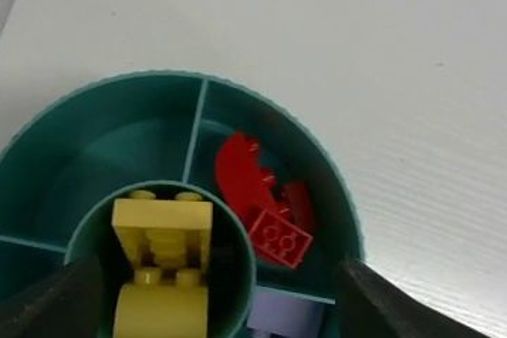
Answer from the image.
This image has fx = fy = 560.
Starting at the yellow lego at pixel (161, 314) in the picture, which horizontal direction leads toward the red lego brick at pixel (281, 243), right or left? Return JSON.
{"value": "right"}
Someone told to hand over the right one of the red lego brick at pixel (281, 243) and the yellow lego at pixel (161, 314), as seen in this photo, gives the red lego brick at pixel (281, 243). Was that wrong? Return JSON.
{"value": "no"}
